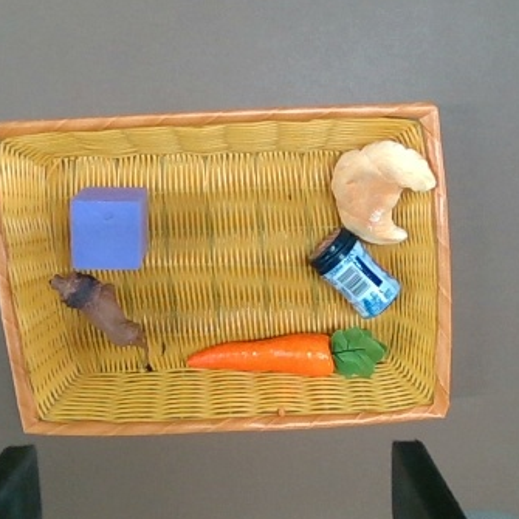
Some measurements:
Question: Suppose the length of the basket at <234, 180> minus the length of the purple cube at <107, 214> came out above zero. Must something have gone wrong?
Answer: no

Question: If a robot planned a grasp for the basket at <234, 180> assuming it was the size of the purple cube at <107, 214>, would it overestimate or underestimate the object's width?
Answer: underestimate

